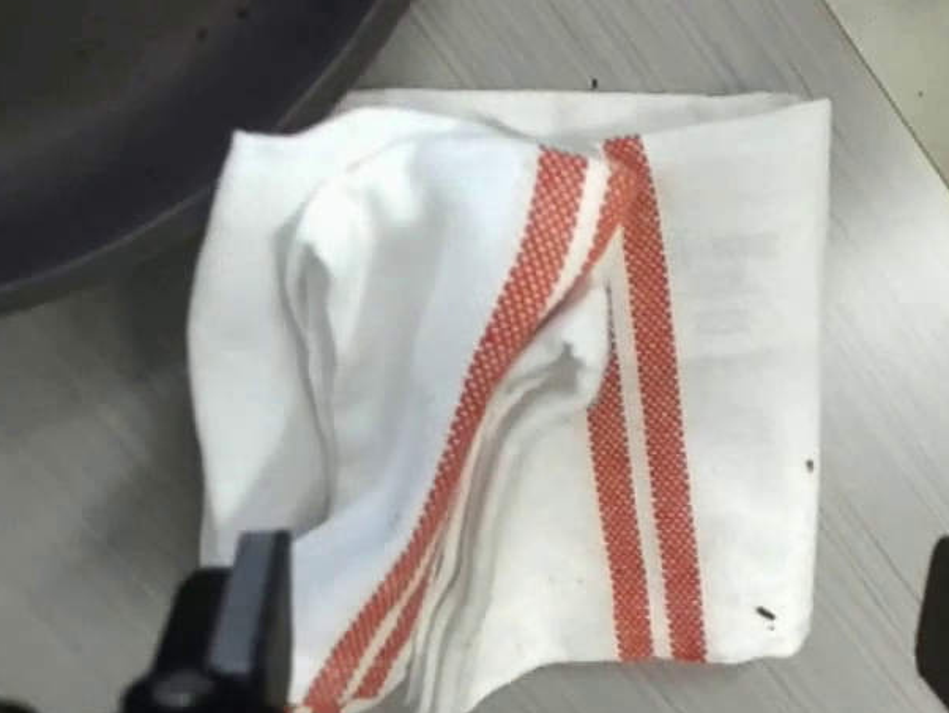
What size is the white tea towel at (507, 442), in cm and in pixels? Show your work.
Physical size ≈ 16.2 cm
Endpoints: (505, 684), (510, 94)
Apparent size = √((510 − 505)² + (684 − 94)²) = 590 px
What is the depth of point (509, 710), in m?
0.345
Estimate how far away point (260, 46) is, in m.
0.279
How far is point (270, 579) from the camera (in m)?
0.138
